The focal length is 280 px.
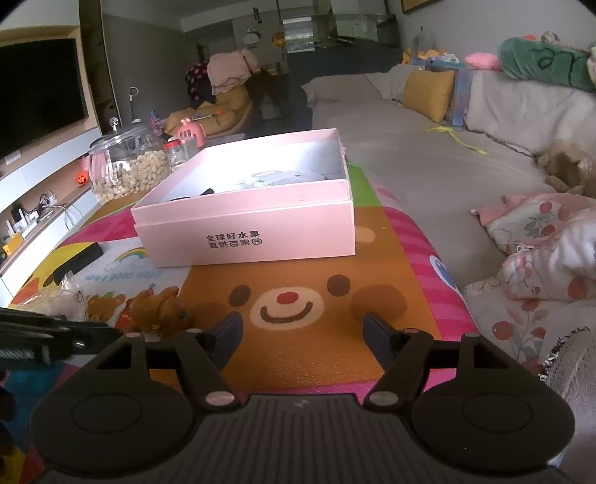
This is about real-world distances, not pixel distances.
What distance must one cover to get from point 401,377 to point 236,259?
196mm

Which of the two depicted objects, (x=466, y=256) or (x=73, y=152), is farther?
(x=73, y=152)

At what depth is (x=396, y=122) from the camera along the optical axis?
1.039 meters

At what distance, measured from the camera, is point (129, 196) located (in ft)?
1.615

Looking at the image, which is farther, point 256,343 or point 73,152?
point 73,152

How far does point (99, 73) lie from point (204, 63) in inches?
48.25

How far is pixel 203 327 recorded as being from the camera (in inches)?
7.39

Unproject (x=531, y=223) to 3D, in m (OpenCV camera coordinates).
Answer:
(0.335, -0.042, 0.305)

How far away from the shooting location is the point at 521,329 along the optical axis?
183 millimetres

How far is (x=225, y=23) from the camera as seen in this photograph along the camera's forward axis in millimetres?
3600

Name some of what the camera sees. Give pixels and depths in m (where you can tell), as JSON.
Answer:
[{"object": "open pink box", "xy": [246, 227], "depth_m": 0.219}, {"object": "glass jar", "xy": [127, 168]}, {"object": "floral blanket", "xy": [540, 242]}, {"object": "black remote", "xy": [78, 261], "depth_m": 0.286}, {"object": "grey sofa", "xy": [428, 156], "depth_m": 0.623}]

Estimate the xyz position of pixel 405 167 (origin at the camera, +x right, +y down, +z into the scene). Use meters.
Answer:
(0.232, -0.192, 0.580)

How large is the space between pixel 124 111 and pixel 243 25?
2.886 m

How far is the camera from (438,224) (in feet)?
1.263

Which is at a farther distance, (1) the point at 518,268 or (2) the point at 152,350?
(1) the point at 518,268

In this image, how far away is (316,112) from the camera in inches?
67.48

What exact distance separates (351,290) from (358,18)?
8.882 ft

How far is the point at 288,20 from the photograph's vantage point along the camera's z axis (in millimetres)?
1814
